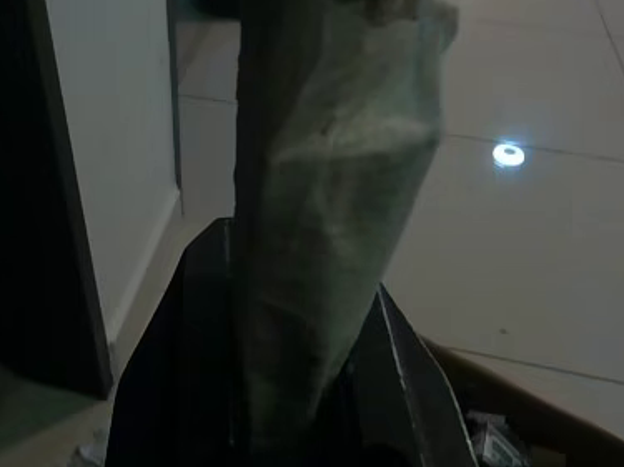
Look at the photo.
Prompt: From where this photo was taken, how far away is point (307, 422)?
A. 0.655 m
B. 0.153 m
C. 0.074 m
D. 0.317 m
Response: C. 0.074 m

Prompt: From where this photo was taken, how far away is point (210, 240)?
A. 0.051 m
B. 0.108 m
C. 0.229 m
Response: B. 0.108 m

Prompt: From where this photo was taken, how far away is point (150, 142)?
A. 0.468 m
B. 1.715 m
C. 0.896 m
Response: C. 0.896 m

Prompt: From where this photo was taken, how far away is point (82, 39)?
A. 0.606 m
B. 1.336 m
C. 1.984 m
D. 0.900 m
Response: A. 0.606 m

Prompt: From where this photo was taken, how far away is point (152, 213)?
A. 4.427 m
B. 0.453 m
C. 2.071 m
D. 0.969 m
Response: D. 0.969 m

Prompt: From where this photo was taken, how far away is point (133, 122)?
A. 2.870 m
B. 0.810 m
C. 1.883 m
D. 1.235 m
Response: B. 0.810 m

